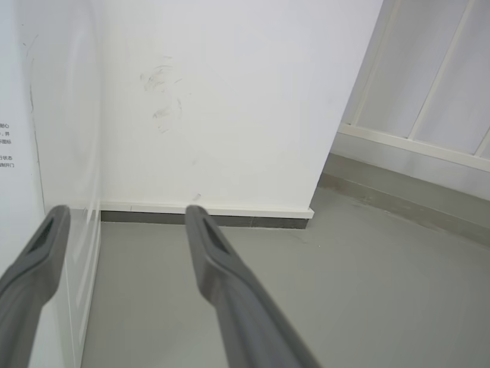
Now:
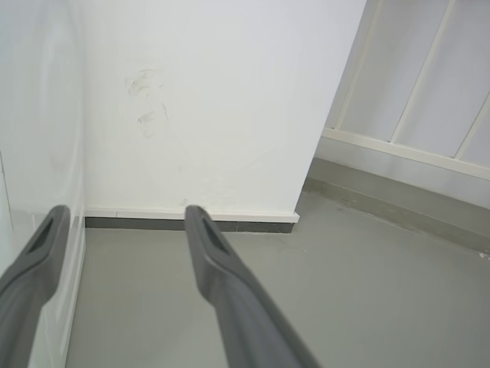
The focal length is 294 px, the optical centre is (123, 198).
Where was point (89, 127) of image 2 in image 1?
[105, 123]
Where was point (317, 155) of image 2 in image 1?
[333, 151]
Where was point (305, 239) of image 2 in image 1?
[320, 235]
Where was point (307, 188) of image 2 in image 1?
[323, 184]
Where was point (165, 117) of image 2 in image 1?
[180, 112]
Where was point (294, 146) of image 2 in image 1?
[310, 141]
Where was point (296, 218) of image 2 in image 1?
[310, 214]
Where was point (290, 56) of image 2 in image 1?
[306, 51]
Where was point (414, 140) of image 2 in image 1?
[433, 137]
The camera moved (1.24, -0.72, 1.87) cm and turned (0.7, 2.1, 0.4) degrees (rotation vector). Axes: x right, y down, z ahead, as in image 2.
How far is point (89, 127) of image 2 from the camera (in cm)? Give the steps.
Same point in image 1: (105, 123)
Lens distortion: small
Corrected for the turn = (105, 123) rotated by (-0.7, -2.1, -0.4) degrees = (94, 127)
Shift in x = 94 - 89 = 5 px, too small to triangulate
Depth by eye ≈ 85.7 cm
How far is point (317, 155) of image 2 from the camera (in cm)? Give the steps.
Same point in image 1: (333, 151)
Lens distortion: small
Corrected for the turn = (333, 151) rotated by (-0.7, -2.1, -0.4) degrees = (316, 154)
Shift in x = 316 - 317 = -1 px, too small to triangulate
Depth by eye ≈ 140.0 cm
